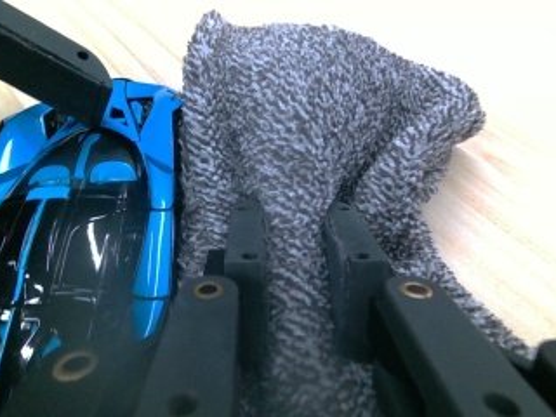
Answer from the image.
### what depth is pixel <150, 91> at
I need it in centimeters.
13.3 cm.

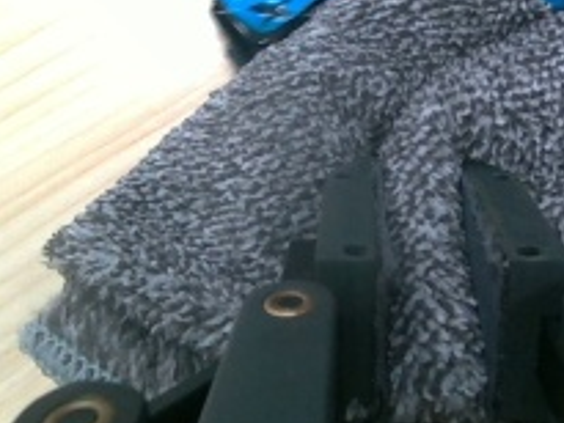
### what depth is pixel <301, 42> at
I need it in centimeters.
9.9 cm.

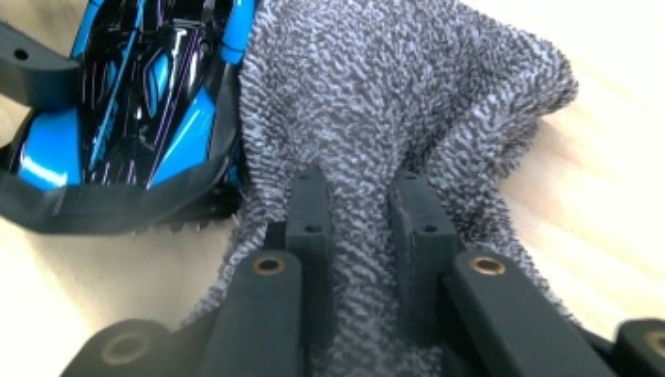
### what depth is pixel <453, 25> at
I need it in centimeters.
9.6 cm.

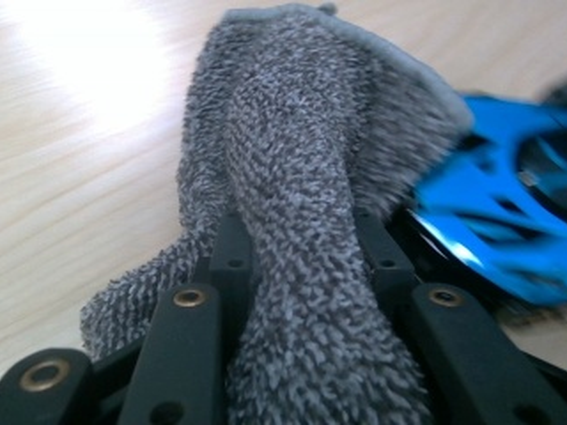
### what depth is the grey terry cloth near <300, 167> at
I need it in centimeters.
8.4 cm.

